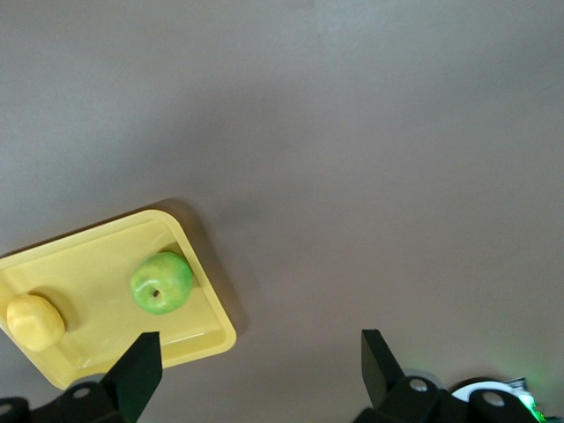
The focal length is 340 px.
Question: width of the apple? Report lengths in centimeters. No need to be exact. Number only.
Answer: 8

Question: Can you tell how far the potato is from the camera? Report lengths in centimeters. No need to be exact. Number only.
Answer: 49

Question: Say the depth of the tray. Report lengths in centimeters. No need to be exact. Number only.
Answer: 49

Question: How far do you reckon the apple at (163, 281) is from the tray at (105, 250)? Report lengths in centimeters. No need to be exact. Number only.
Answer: 12

